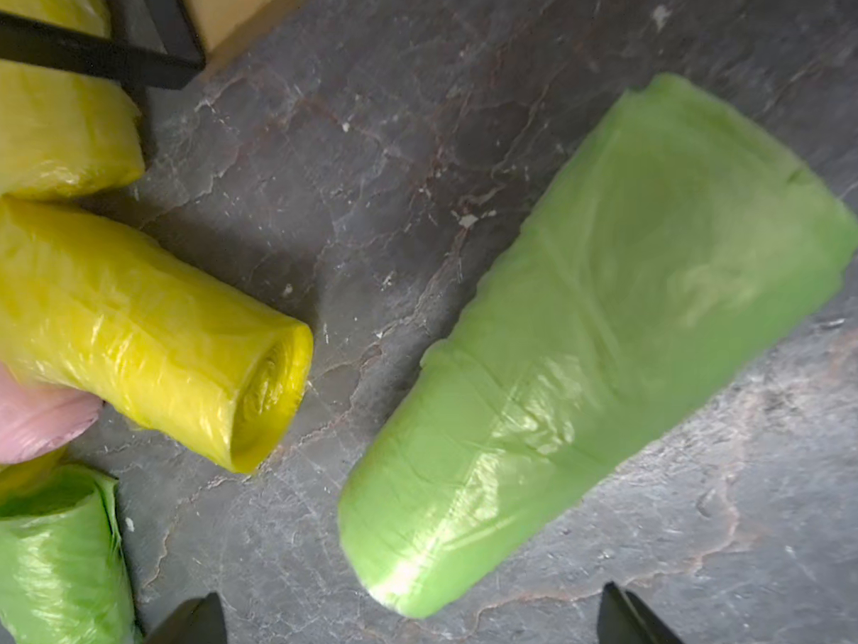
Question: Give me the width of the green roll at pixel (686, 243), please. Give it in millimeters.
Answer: 53 mm

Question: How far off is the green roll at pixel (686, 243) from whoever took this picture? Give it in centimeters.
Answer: 9.1 cm

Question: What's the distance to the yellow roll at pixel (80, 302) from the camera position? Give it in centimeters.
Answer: 16.0 cm

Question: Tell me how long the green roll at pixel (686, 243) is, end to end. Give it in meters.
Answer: 0.136 m

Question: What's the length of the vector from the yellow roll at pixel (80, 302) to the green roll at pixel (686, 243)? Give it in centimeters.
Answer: 17.7 cm

